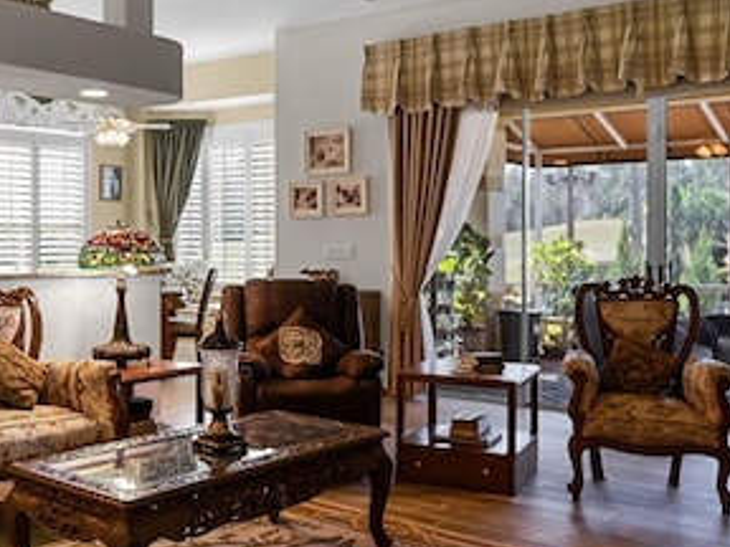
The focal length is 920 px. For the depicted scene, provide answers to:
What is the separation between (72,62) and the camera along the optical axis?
5110mm

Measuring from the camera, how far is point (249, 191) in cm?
1026

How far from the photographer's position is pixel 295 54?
776 cm

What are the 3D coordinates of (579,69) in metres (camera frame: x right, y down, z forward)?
(1.39, -1.36, 6.41)

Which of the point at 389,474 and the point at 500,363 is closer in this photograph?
the point at 389,474

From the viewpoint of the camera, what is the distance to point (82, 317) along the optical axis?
5.85m

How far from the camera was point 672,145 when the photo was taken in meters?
6.49

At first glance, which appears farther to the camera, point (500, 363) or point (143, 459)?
point (500, 363)

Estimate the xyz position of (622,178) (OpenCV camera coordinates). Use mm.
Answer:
(1756, -669, 6798)

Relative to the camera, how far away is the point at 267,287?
5.72 meters

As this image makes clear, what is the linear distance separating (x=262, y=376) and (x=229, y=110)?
5653 millimetres

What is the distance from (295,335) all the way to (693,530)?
2.26 meters

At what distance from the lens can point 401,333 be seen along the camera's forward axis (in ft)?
23.6

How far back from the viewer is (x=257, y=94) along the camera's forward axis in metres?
9.26

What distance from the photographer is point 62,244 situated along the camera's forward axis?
9633mm

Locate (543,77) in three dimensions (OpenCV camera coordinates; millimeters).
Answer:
(1178, -1334, 6487)

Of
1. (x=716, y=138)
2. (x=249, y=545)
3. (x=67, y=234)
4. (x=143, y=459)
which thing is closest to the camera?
(x=143, y=459)

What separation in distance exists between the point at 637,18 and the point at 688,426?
290 centimetres

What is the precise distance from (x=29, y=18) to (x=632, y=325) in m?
3.64

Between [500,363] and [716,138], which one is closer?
[500,363]

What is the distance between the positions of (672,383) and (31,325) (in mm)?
3302

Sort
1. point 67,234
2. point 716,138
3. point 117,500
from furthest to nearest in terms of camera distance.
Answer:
point 67,234
point 716,138
point 117,500

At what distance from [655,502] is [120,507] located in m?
2.90
